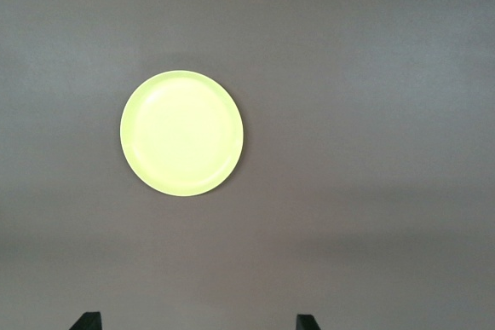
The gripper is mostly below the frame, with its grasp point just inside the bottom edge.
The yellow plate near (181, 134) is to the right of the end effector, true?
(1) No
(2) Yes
(1) No
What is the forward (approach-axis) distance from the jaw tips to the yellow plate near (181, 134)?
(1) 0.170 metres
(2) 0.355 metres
(2) 0.355 metres
